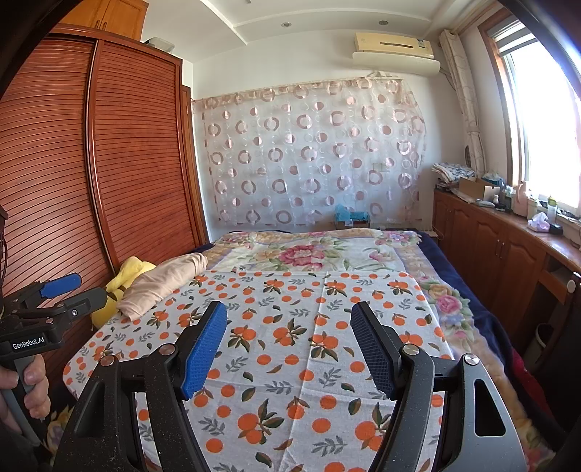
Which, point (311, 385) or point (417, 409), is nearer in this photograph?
point (417, 409)

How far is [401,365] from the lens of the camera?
0.071 m

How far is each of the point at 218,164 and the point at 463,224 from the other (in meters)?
2.363

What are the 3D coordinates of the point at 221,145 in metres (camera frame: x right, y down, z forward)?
(-0.689, -1.076, 2.084)

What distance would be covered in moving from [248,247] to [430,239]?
119.2 cm

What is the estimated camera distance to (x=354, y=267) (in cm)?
108.4

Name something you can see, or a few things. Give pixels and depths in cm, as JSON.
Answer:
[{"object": "bed", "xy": [472, 301], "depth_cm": 70.7}]

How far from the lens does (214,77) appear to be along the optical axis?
71.72 inches

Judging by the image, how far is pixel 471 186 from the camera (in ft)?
4.179

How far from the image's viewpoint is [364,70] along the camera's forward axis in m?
1.546

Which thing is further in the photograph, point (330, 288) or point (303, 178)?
point (303, 178)

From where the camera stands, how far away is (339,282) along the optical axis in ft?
1.690

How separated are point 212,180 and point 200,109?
84.2 cm

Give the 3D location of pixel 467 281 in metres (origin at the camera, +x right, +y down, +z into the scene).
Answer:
(1.352, 0.238, 1.299)

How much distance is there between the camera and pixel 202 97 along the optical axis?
1938 mm

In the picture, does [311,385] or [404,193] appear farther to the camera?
[404,193]

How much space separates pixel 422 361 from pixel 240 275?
0.548m

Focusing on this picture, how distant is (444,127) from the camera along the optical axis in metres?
1.571
